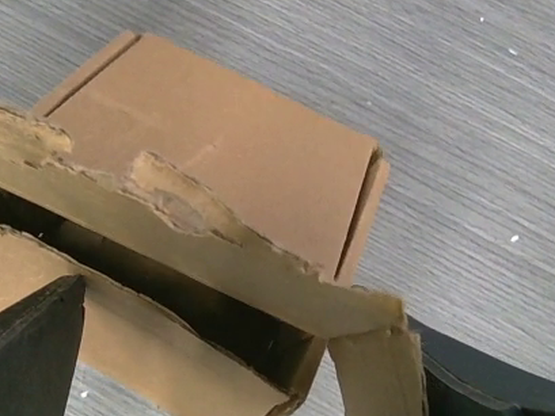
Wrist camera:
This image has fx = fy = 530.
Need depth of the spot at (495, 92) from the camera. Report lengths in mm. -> 269mm
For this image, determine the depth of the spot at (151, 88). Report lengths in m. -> 0.18m
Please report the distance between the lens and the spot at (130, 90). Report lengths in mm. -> 181mm
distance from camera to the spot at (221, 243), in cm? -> 9cm
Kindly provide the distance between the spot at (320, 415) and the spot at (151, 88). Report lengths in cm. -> 16cm
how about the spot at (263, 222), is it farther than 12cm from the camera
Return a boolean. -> true
